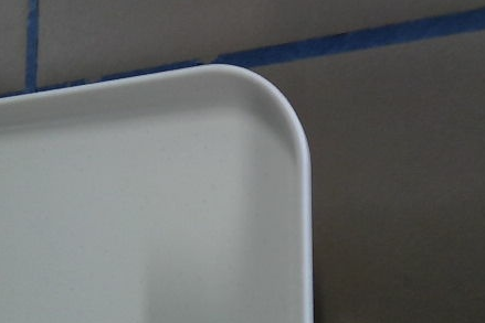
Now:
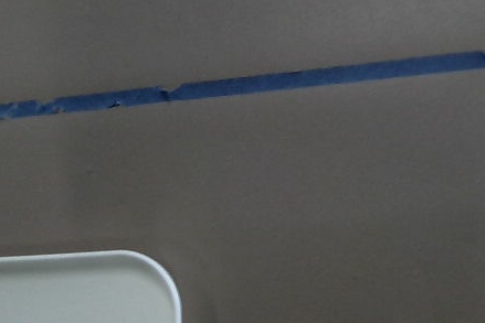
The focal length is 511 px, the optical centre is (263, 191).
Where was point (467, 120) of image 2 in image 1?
out of view
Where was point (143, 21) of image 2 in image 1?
out of view
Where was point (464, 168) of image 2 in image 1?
out of view
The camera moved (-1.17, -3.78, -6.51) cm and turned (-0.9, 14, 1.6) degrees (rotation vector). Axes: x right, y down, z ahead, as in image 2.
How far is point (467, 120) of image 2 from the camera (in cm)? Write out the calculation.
Match in image 1: out of view, so can't triangulate
Estimated depth: about 27.7 cm
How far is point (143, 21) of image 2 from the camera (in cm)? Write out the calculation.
Match in image 1: out of view, so can't triangulate
Estimated depth: about 30.9 cm
